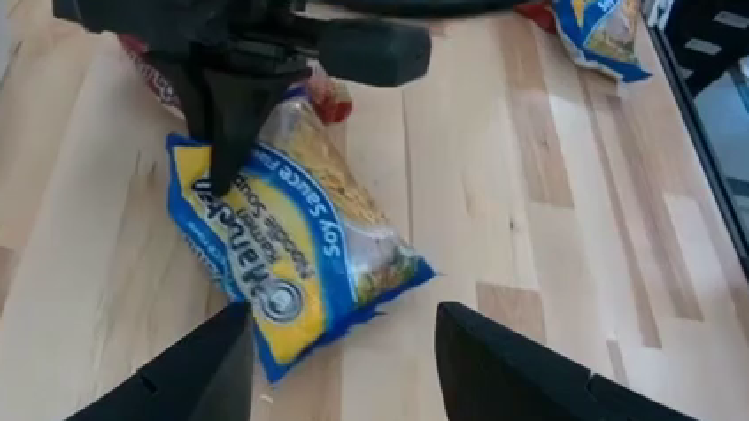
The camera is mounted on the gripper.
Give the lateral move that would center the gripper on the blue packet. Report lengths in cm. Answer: left by 0.4
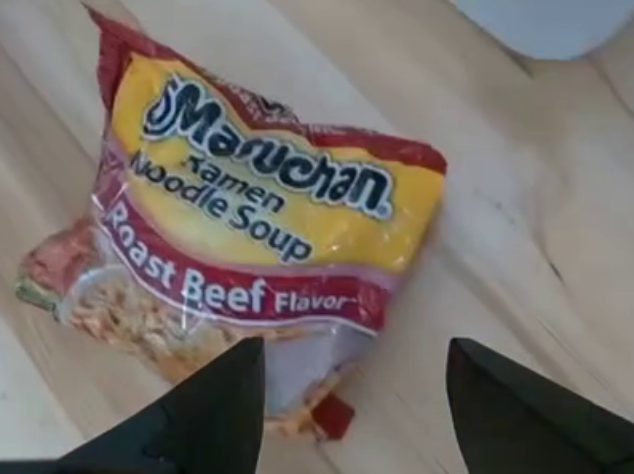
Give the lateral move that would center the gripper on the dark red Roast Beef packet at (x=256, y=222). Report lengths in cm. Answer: left by 2.7
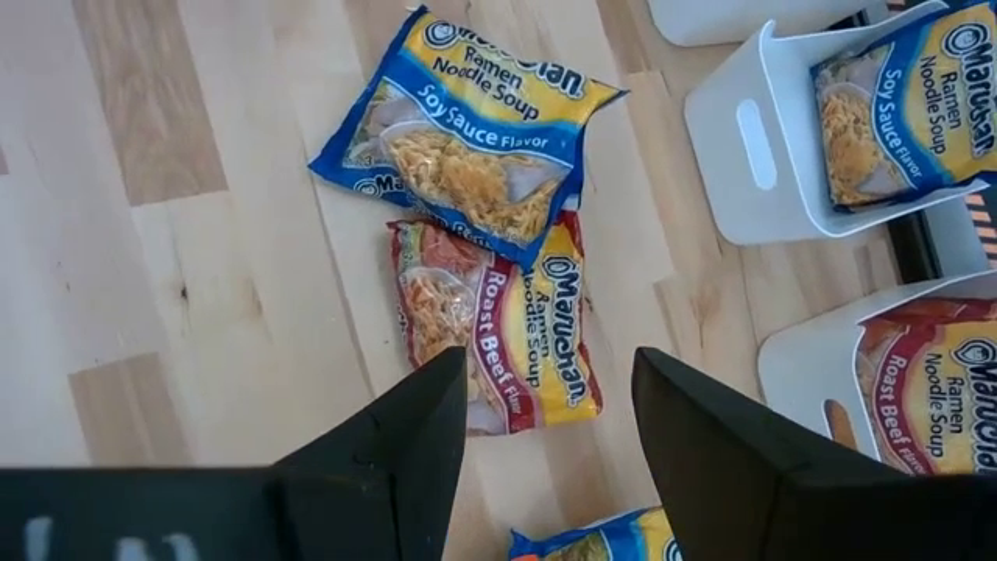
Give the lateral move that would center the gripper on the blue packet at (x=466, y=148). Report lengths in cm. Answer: left by 3.1
